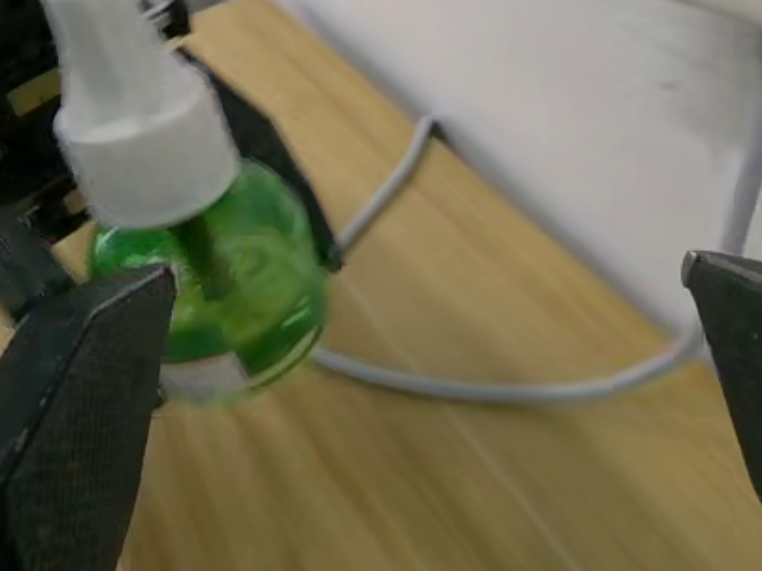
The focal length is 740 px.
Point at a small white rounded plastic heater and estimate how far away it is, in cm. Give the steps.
Location: (138, 125)
Edge pixels: (56, 127), (187, 66)
Size in the image = sqrt((187 - 56)**2 + (127 - 66)**2) = 145 px
Real size ~ 2.4 cm
Depth = focal length * real size / size in the image = 740 * 2.4 / 145 = 12.2 cm
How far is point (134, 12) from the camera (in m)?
0.115
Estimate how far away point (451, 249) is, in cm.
42.3
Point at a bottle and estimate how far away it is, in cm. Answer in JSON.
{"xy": [168, 187], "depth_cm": 12.7}
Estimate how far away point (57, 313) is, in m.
0.078
